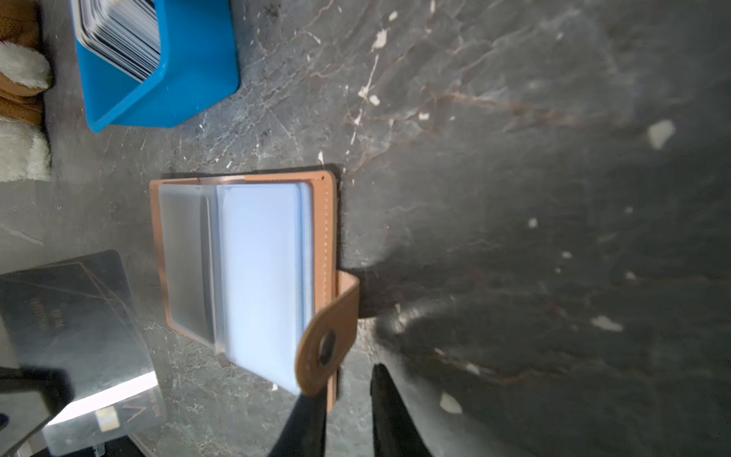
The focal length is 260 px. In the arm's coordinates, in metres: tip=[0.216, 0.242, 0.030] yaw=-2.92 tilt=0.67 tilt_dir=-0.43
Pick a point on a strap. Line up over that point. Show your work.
Strap: pixel (328, 344)
Going straight down, the gripper lands at: (371, 350)
Gap right in the image ≈ -0.001 m
Gap up in the image ≈ 0.016 m
Image right, in the arm's axes = (cos(yaw), sin(yaw)) = (cos(-2.92), sin(-2.92)) = (-0.976, -0.220)
Image up, in the arm's axes = (-sin(yaw), cos(yaw)) = (0.220, -0.976)
Move = gap right * image right + gap up * image up = -0.001 * (-0.976, -0.220) + 0.016 * (0.220, -0.976) = (0.004, -0.015) m
Target = tip + move = (0.216, 0.242) + (0.004, -0.015) = (0.220, 0.227) m
Length of the move = sqrt(0.004^2 + (-0.015)^2) = 0.016 m
Lined up before the move (within 0.02 m)? 0.016 < 0.02, so yes
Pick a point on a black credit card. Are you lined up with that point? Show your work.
Black credit card: pixel (75, 312)
Going straight down, the gripper lands at: (371, 350)
Gap right in the image ≈ -0.124 m
Gap up in the image ≈ 0.012 m
Image right, in the arm's axes = (cos(yaw), sin(yaw)) = (cos(-2.92), sin(-2.92)) = (-0.976, -0.220)
Image up, in the arm's axes = (-sin(yaw), cos(yaw)) = (0.220, -0.976)
Move = gap right * image right + gap up * image up = -0.124 * (-0.976, -0.220) + 0.012 * (0.220, -0.976) = (0.124, 0.016) m
Target = tip + move = (0.216, 0.242) + (0.124, 0.016) = (0.340, 0.258) m
Length of the move = sqrt(0.124^2 + 0.016^2) = 0.125 m
Lined up (within 0.02 m)? 0.125 >= 0.02, so no
